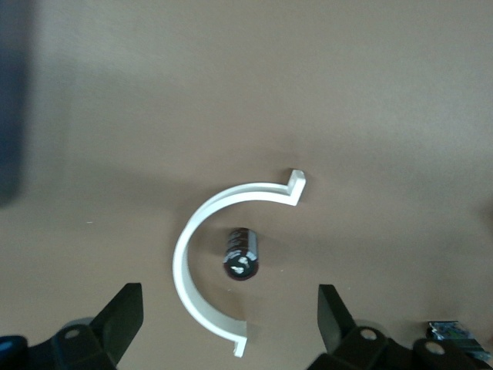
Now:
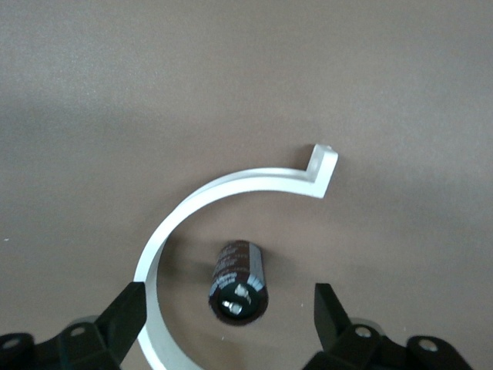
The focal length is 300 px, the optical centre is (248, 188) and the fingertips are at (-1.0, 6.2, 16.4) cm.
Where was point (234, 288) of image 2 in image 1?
[238, 259]
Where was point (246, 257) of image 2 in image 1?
[246, 240]
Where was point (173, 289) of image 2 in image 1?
[198, 257]
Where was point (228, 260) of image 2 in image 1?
[235, 241]
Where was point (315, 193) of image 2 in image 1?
[290, 202]
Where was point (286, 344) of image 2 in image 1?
[270, 295]
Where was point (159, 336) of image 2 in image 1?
[189, 287]
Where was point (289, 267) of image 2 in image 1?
[274, 245]
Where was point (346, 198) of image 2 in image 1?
[313, 203]
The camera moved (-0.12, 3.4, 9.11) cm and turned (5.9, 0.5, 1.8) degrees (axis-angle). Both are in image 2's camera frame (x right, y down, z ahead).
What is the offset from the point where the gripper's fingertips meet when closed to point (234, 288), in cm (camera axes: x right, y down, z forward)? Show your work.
Match in image 1: (238, 259)
Lens distortion: small
Corrected for the turn = (238, 259) rotated by (-5.9, -0.5, -1.8) degrees = (238, 293)
Disparity in y = 293 − 288 = 5 px, too small to triangulate
Depth ≈ 14.0 cm
Right of the camera = (x − centre x) × depth / focal length = (234 − 248) × 14.0 / 300 = -0.7 cm
Down from the camera = (y − centre y) × depth / focal length = (288 − 188) × 14.0 / 300 = 4.7 cm
From the fingertips = (right, down, depth) − fingertips = (-0.7, 4.7, 14.0) − (-1.0, 6.2, 16.4) = (0.3, -1.5, -2.4) cm
Between the fingers? maybe
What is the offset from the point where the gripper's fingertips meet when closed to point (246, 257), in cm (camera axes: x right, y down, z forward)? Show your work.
Match in image 1: (246, 240)
Lens distortion: small
Corrected for the turn = (246, 240) rotated by (-5.9, -0.5, -1.8) degrees = (245, 273)
Disparity in y = 273 − 257 = 16 px
Pixels from centre = 273 − 188 = 85 px
Depth = (focal length × move down − pixels from centre × move ahead) / disparity = (300 × 3.4 − 85 × 9.11) / 16 = (1020 − 774.35) / 16 = 245.65 / 16 = 15.4 cm
Right of the camera = (x − centre x) × depth / focal length = (246 − 248) × 15.4 / 300 = -0.1 cm
Down from the camera = (y − centre y) × depth / focal length = (257 − 188) × 15.4 / 300 = 3.5 cm
From the fingertips = (right, down, depth) − fingertips = (-0.1, 3.5, 15.4) − (-1.0, 6.2, 16.4) = (0.9, -2.7, -1.0) cm
Between the fingers? no
